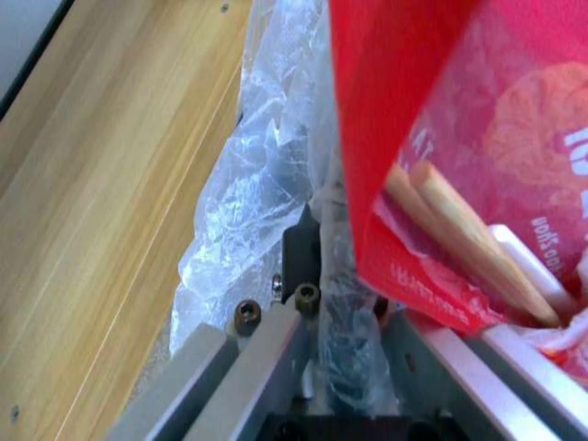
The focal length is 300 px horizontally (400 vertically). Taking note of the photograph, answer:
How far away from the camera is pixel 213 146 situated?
392 millimetres

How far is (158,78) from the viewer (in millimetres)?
432

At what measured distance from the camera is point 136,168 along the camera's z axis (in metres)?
0.399

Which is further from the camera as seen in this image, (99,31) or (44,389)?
(99,31)

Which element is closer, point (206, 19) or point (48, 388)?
point (48, 388)

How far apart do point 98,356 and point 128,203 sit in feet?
0.470

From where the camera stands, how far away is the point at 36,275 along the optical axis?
38.9cm

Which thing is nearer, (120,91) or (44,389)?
(44,389)

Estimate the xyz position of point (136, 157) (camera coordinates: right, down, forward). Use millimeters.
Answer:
(-211, -65, 404)

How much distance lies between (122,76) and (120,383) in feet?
1.077

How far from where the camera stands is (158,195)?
1.258ft

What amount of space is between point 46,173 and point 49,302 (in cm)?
15.2

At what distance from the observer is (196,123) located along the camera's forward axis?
1.315ft

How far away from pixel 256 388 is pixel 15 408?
0.442 metres

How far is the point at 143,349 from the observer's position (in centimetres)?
36.6

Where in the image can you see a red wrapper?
(422, 154)

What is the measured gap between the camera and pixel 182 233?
37.3 centimetres

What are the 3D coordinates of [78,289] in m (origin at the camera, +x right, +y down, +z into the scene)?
(-0.268, 0.064, 0.371)
